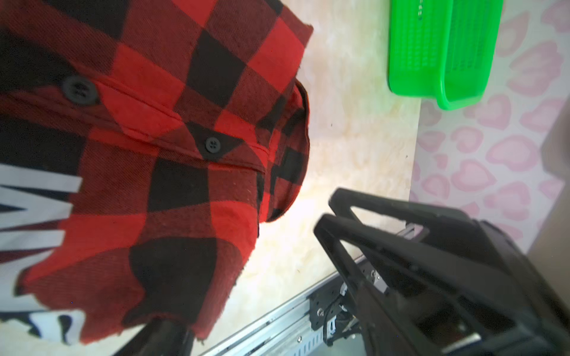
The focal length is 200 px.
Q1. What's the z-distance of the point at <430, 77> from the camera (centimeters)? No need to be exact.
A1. Roughly 31 cm

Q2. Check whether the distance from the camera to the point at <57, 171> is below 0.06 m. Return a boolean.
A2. False

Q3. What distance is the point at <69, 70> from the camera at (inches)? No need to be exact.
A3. Roughly 4 in

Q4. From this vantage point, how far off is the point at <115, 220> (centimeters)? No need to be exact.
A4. Roughly 11 cm

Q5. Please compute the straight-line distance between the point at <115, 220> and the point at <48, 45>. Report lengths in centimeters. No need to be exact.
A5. Roughly 8 cm

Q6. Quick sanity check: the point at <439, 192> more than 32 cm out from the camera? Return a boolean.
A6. True

